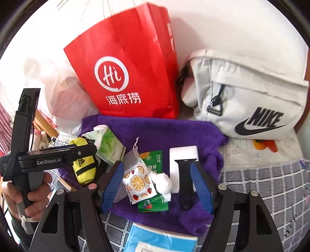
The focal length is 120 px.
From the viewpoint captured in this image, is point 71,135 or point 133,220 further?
point 71,135

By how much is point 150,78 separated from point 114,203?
0.246 metres

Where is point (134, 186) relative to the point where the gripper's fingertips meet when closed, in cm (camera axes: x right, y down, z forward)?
(-4.2, 6.2, 6.6)

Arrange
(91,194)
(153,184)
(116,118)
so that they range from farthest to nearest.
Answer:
(116,118) → (153,184) → (91,194)

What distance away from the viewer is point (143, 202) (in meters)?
0.188

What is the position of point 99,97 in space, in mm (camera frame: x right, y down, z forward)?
(-150, -91, 276)

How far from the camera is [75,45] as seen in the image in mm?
160

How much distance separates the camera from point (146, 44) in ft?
0.509

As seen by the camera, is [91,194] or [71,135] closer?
[91,194]

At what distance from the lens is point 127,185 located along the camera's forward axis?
202 mm

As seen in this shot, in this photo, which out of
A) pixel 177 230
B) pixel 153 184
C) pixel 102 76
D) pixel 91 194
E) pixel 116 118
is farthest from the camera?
pixel 116 118

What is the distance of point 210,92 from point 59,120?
404 mm

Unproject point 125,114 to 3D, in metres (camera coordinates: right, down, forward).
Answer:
(-0.083, -0.046, 0.300)

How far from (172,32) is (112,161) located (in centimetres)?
33.2

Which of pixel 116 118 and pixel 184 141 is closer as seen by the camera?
pixel 184 141

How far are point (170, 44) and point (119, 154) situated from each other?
26.3 cm

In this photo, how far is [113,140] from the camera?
0.240m

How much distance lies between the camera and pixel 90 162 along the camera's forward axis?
0.227m

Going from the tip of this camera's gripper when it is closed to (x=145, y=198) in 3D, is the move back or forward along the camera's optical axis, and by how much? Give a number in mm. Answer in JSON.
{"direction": "forward", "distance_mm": 54}

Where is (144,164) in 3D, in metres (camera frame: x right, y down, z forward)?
(-0.024, 0.058, 0.209)

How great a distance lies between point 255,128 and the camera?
0.185 metres

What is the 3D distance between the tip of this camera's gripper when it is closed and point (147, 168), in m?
0.083

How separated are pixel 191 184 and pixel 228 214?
4.86 inches

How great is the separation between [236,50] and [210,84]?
6.14 inches

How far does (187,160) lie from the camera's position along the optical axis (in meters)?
0.172

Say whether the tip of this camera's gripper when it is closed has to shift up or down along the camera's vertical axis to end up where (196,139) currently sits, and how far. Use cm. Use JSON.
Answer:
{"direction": "up", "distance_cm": 2.2}

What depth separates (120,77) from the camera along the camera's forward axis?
214mm
